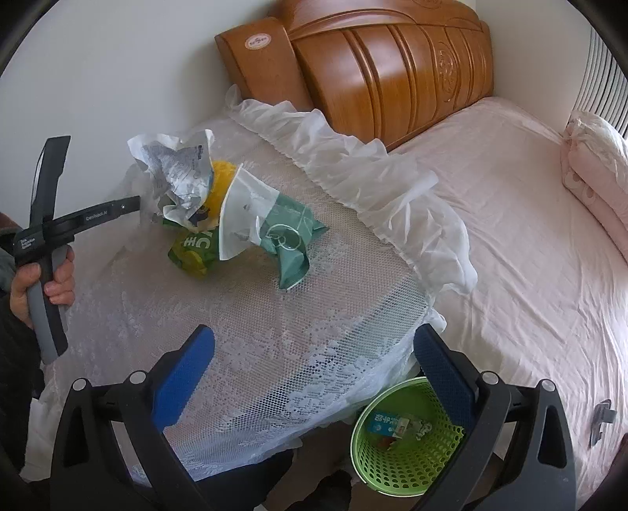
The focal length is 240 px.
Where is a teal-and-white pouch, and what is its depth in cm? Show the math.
Pixel: (283, 232)
Endpoints: (221, 208), (306, 250)
Apparent span = sqrt((306 - 221)^2 + (250 - 208)^2) = 95 px
True span: about 8.0 cm
Depth = focal length * true span / apparent span = 240 * 8.0 / 95 = 20.2 cm
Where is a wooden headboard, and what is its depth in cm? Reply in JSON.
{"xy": [392, 67], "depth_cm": 50.6}
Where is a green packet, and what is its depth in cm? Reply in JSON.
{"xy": [192, 250], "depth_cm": 21.3}
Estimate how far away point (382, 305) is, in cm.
19.6
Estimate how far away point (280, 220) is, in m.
0.189
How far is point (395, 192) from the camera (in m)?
0.224
